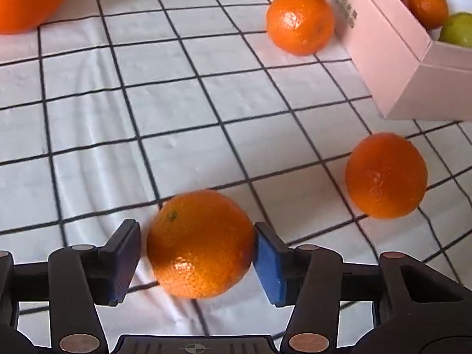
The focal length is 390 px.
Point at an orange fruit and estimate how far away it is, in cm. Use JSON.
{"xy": [199, 240], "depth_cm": 12.6}
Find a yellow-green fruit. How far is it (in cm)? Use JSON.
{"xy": [468, 31], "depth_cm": 26.4}
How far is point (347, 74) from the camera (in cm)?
27.0
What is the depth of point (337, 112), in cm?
24.3
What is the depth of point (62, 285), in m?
0.079
